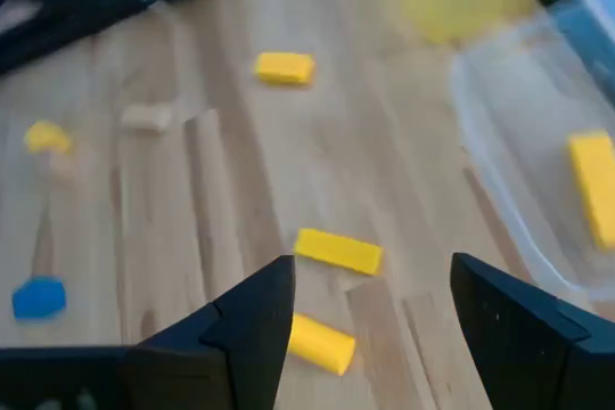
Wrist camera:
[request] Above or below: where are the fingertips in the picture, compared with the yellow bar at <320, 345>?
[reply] above
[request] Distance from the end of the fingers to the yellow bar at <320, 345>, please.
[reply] about 20 cm
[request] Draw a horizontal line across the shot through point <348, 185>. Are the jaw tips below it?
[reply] yes
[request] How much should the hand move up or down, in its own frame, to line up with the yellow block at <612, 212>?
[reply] down 4 cm
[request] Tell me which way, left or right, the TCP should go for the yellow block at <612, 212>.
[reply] right
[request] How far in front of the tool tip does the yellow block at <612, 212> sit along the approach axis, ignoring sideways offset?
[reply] about 16 cm
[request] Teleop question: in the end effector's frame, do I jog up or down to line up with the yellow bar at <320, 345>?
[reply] down
